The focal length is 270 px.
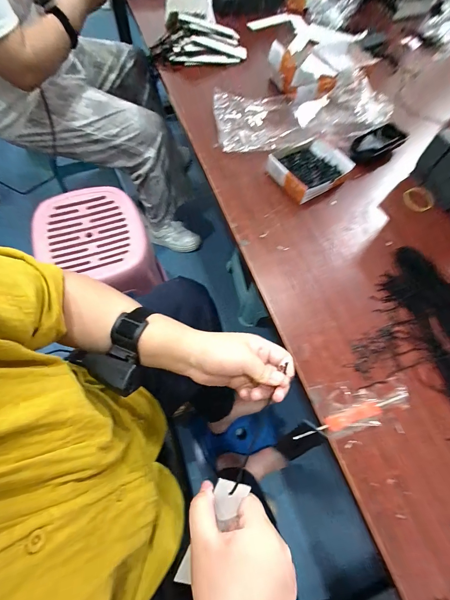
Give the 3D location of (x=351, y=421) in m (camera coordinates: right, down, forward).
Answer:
(0.146, 0.143, 0.309)

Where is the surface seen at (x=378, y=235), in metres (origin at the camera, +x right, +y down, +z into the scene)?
(0.247, -0.102, 0.453)

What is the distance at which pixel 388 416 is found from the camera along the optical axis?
31.7 centimetres

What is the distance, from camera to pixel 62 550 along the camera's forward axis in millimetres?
179

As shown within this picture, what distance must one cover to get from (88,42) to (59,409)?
4.287ft

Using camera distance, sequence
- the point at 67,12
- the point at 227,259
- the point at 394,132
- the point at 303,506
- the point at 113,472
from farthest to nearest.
the point at 227,259
the point at 303,506
the point at 67,12
the point at 394,132
the point at 113,472

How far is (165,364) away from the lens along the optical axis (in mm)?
304

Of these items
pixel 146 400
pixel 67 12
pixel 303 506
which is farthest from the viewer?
pixel 303 506

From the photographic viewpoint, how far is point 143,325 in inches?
12.00

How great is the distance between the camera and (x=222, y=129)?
531 millimetres

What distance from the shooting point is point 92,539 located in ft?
0.67

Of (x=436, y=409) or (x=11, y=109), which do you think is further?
(x=11, y=109)

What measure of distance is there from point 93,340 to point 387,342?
0.38 metres

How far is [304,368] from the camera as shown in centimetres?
33.8

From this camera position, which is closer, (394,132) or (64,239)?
(394,132)

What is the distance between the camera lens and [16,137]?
33.87 inches

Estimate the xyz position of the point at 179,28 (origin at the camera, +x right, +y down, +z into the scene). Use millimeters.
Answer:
(-104, -598, 640)

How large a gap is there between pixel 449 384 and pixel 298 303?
0.21 m

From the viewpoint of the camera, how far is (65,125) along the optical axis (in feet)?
2.71

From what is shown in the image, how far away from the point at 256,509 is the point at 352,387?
18.4 centimetres

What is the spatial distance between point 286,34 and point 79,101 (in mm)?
584

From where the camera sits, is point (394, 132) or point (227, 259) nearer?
point (394, 132)

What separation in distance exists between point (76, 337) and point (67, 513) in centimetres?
17.6
